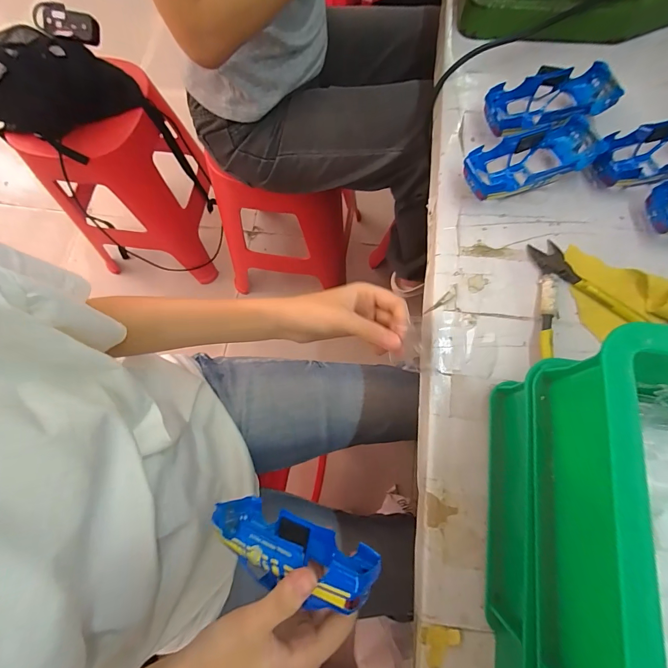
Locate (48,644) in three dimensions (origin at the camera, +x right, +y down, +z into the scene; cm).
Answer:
(-17.0, 18.5, 20.7)

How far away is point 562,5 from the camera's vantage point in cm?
40.8

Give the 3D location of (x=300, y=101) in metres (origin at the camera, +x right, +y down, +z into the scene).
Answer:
(-0.055, -0.378, 0.564)

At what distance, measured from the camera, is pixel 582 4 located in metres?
0.399

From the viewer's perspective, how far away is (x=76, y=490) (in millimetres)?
226

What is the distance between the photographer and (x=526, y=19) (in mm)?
418

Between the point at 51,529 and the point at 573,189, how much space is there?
529 mm

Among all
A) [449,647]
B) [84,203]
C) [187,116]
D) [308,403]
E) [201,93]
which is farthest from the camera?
[187,116]

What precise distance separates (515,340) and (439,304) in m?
0.076

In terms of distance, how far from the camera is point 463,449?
0.295 metres

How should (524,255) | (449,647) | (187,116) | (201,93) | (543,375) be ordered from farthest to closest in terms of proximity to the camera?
(187,116) > (201,93) > (524,255) > (449,647) > (543,375)

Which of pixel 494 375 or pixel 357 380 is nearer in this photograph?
pixel 494 375

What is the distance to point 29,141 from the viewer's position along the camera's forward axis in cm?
72.5

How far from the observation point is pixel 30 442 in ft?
0.630

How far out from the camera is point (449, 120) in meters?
0.404

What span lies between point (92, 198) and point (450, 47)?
2.671 feet

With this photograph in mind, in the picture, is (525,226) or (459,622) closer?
(459,622)

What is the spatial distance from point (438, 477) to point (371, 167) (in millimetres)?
488

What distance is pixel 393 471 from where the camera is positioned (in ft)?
3.247

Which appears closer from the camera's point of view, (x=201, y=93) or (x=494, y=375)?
(x=494, y=375)

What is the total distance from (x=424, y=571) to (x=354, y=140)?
22.40 inches

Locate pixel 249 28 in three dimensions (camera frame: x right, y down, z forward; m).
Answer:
(-0.092, -0.333, 0.378)

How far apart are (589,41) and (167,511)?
719mm
